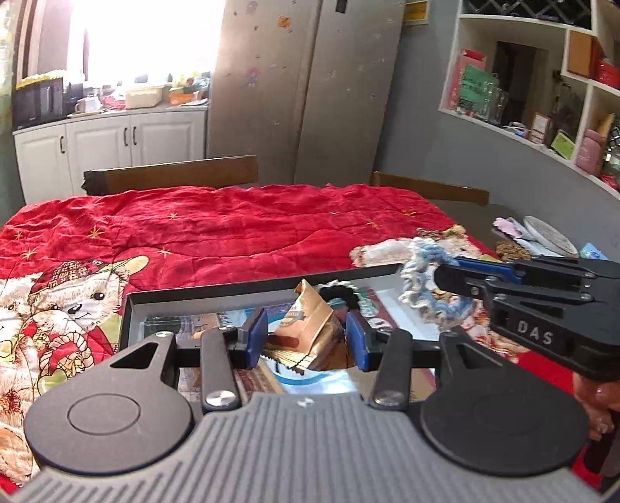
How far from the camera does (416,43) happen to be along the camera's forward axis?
1.180 metres

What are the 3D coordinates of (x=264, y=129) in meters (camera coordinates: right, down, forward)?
(-0.198, -0.553, 1.279)

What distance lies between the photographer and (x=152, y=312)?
250mm

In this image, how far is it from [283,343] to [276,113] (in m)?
1.316

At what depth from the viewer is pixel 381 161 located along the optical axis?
5.252 feet

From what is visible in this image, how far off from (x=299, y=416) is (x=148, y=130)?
68.67 inches

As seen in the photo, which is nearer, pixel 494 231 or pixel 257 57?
pixel 494 231

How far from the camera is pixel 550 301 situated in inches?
4.02

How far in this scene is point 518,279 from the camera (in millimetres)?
153

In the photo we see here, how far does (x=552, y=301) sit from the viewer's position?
10.5 centimetres

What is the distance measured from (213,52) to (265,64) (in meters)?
0.273

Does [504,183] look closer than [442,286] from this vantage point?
No

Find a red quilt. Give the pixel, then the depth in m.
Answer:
(233,228), 0.426 m

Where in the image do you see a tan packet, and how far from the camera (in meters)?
[310,325], 0.134 meters

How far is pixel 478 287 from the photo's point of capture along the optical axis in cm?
15.1

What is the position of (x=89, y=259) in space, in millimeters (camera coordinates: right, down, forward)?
(-295, 18, 311)

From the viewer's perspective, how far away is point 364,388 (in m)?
0.232

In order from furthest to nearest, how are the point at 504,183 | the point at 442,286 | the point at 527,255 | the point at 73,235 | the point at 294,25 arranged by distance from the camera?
the point at 294,25
the point at 504,183
the point at 527,255
the point at 73,235
the point at 442,286

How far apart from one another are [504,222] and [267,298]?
2.337ft
